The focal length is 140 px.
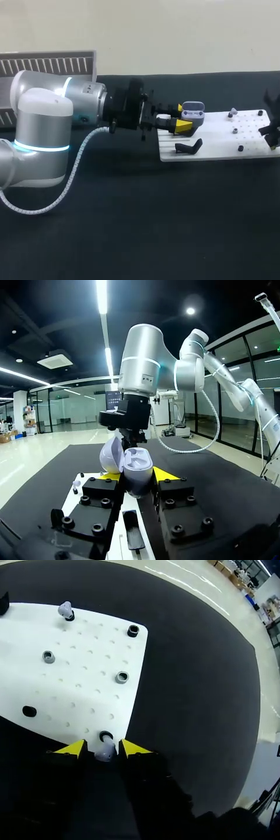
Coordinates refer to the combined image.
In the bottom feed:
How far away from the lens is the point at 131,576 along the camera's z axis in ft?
0.604

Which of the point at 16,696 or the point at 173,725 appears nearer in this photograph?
the point at 16,696

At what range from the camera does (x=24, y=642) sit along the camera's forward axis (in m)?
0.110

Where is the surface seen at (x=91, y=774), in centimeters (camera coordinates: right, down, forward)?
(-4.7, 8.1, 12.6)

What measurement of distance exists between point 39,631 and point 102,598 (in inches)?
3.97

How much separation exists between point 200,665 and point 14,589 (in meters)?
0.347

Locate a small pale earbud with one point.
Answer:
[104, 748]

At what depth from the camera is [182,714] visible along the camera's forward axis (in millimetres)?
170

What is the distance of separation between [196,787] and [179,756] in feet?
0.242

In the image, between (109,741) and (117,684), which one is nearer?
(109,741)

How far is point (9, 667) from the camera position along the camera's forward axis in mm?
101

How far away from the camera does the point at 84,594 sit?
0.148 metres

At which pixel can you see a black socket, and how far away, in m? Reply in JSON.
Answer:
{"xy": [105, 733], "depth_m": 0.126}

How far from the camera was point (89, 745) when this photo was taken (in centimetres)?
12.5

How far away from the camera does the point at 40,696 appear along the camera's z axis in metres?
0.113

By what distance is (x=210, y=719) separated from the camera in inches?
7.37

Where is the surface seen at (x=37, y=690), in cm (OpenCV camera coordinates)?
(-10.2, -0.9, 11.3)

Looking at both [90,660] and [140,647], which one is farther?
[140,647]

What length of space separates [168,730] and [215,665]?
0.140 metres
